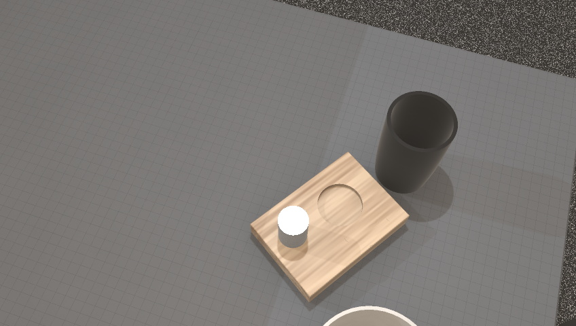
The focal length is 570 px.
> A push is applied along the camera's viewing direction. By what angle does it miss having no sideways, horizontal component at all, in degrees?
Approx. 26°.
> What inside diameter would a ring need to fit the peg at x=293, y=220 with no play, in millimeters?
Approx. 24 millimetres.
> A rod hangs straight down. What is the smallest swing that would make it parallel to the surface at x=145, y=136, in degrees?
Approx. 90°.
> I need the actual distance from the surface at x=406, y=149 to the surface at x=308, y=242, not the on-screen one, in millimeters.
Approx. 110 millimetres.
